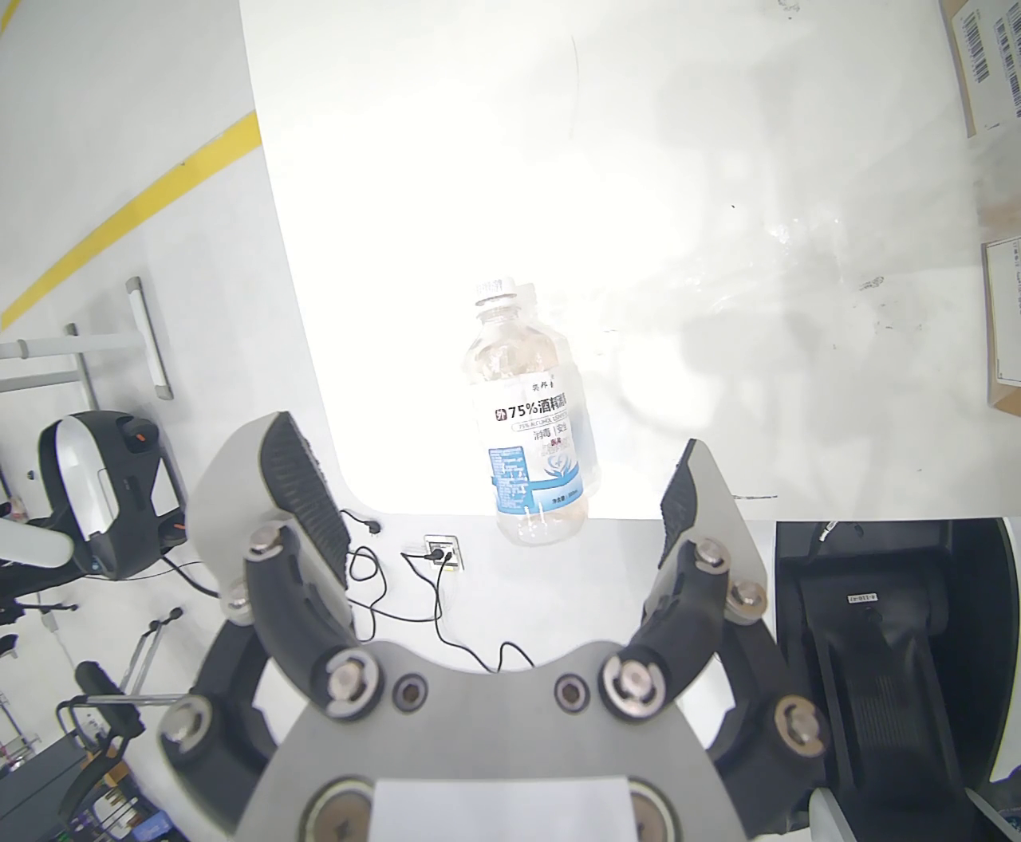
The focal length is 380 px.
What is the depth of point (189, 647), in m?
1.855
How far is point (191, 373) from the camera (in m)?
1.433
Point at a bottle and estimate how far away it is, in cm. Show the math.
Location: (512, 367)
Endpoints: (494, 280), (551, 542)
Span in the image = √((551 - 494)² + (542 - 280)²) = 268 px
Actual span ≈ 17.6 cm
Depth = focal length · actual span / span in the image = 380 · 17.6 / 268 = 25.0 cm
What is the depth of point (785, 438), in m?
0.241
